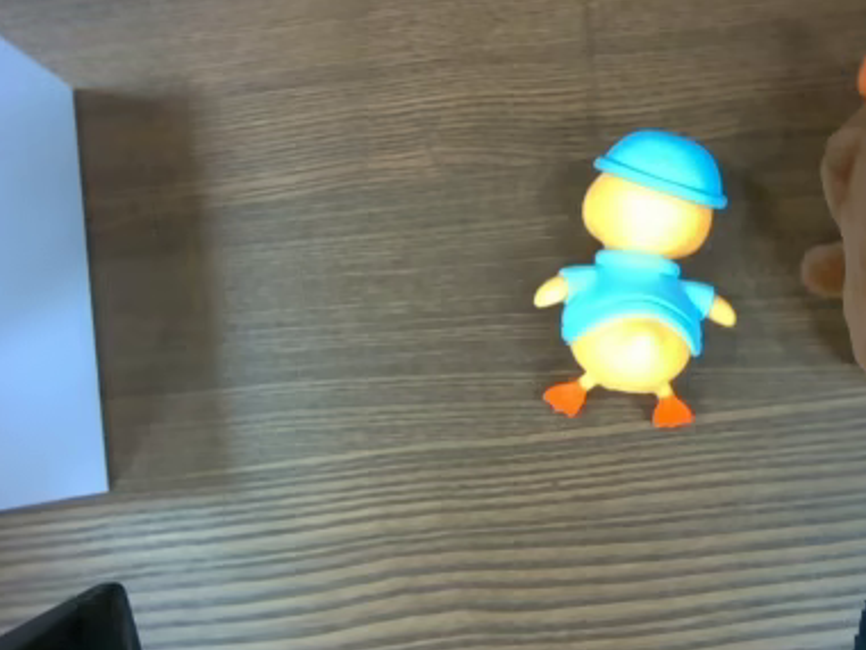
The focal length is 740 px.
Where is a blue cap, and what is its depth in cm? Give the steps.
Position in the image: (653, 157)
Edges: (615, 145), (719, 180)
Apparent size = √((719 − 615)² + (180 − 145)²) = 110 px
True size ≈ 4.2 cm
Depth = focal length × true size / apparent size = 740 × 4.2 / 110 = 28.3 cm
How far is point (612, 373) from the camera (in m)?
0.285
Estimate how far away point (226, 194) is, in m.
0.335
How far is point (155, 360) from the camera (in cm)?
32.9
